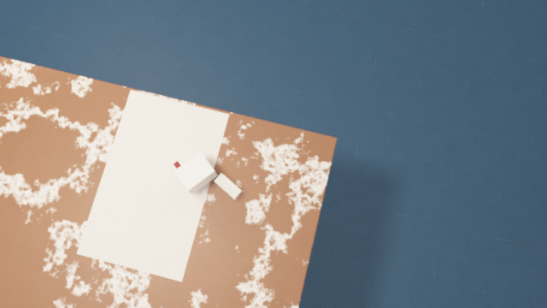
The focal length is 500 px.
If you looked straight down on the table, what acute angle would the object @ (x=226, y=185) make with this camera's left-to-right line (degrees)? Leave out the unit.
41
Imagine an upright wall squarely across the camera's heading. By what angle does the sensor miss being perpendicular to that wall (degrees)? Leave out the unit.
12
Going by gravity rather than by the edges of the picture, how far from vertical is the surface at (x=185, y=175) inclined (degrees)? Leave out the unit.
90
